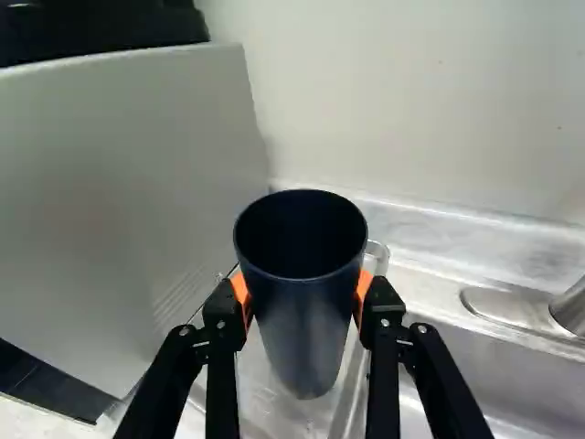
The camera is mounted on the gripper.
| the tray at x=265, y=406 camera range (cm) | 24.6 |
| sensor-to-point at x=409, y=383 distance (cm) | 25.6 |
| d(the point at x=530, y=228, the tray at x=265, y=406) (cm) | 43.3 |
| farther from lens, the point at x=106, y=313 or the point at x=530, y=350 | point at x=530, y=350 |
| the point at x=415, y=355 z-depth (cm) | 11.2 |
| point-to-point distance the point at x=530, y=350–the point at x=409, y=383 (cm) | 17.7 |
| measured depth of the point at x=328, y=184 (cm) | 43.4 |
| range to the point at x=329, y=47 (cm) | 30.1 |
